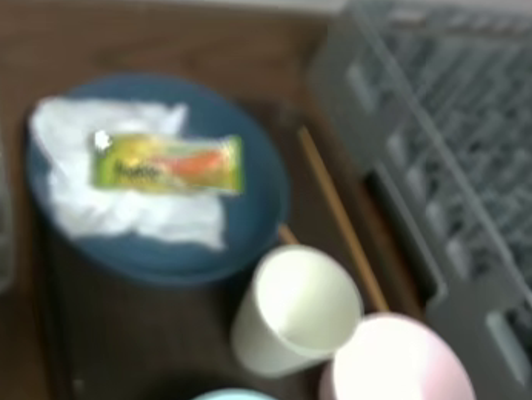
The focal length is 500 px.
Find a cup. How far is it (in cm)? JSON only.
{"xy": [299, 316], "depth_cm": 37.3}
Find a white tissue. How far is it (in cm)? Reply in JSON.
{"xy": [169, 217], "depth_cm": 41.6}
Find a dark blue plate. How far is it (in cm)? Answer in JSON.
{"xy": [156, 262], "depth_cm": 39.8}
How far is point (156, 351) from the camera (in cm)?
36.6
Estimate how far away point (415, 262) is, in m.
0.469
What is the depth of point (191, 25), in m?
0.560
